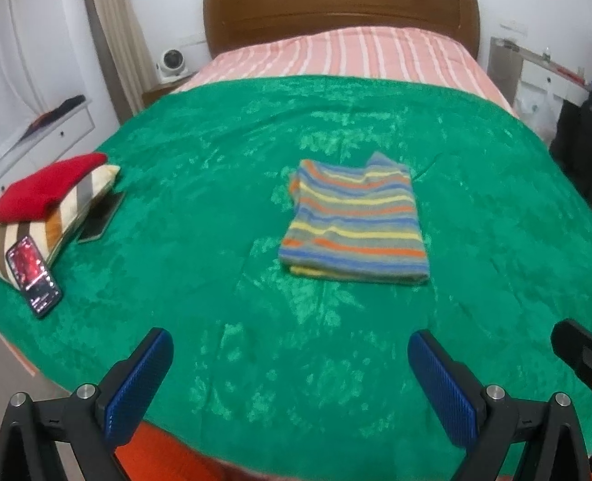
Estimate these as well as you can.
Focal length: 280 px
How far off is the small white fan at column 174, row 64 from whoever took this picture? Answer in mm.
1641

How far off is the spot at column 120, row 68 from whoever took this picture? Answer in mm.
1542

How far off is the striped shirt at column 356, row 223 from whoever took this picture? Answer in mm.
386

